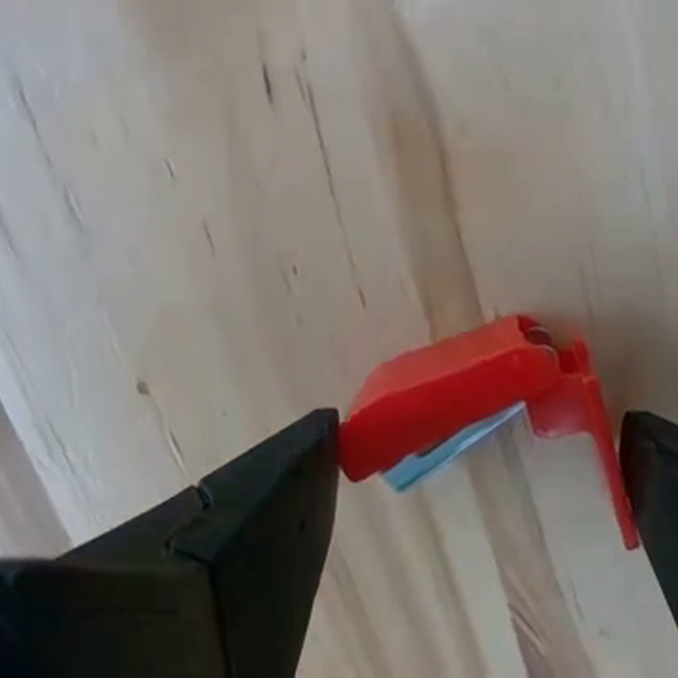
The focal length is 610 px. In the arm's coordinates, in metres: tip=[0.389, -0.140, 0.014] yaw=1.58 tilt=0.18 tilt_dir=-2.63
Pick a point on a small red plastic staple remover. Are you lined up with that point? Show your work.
Small red plastic staple remover: pixel (483, 405)
Going straight down, the gripper lands at: (486, 439)
Gap right in the picture ≈ -0.001 m
Gap up in the picture ≈ 0.012 m
Picture right, in the arm's axes = (cos(yaw), sin(yaw)) = (cos(1.58), sin(1.58)) = (-0.009, 1.000)
Picture up, in the arm's axes = (-sin(yaw), cos(yaw)) = (-1.000, -0.009)
Move = gap right × picture right + gap up × picture up = -0.001 × (-0.009, 1.000) + 0.012 × (-1.000, -0.009) = (-0.012, -0.001) m
Target = tip + move = (0.389, -0.140) + (-0.012, -0.001) = (0.377, -0.141) m
Length of the move = √((-0.012)² + (-0.001)²) = 0.012 m
Lined up (within 0.02 m)? 0.012 < 0.02, so yes
